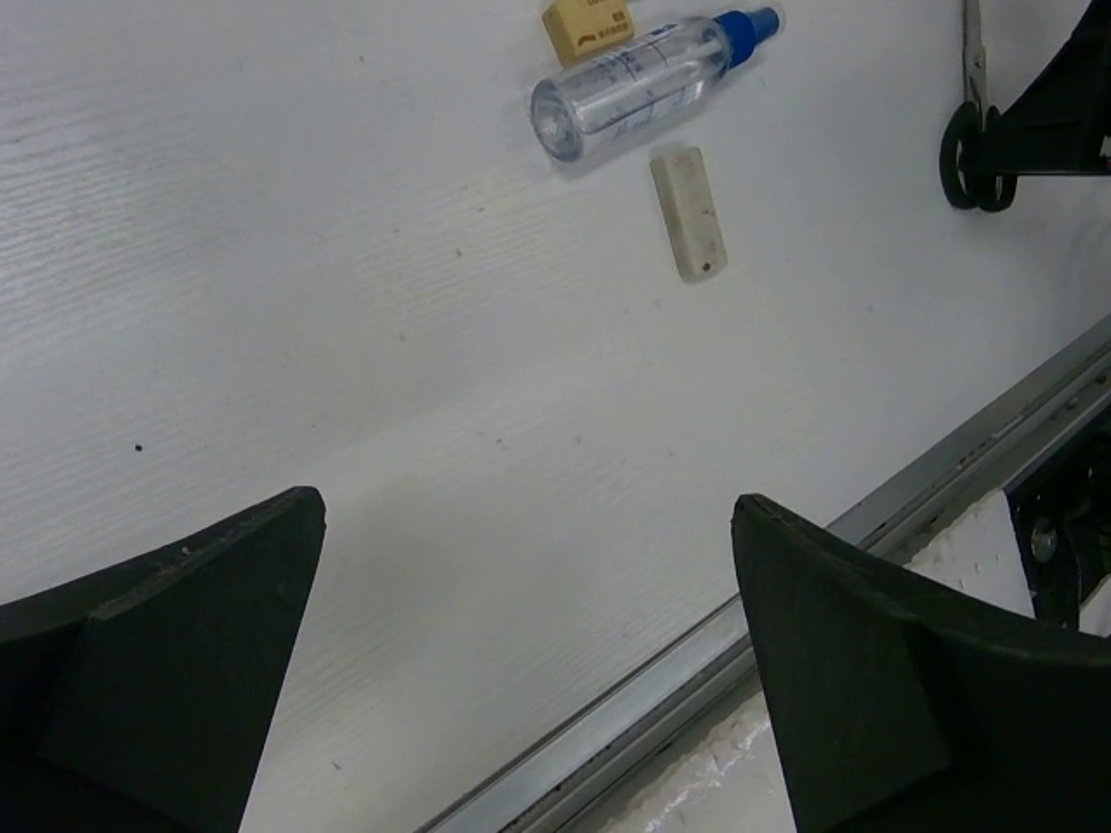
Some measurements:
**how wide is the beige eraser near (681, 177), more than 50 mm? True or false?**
False

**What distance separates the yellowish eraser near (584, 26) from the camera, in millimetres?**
265 mm

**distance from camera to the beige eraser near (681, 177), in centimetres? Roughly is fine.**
29 cm

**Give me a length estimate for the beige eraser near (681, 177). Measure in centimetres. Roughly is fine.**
6 cm

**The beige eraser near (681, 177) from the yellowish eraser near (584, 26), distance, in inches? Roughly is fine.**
3 in

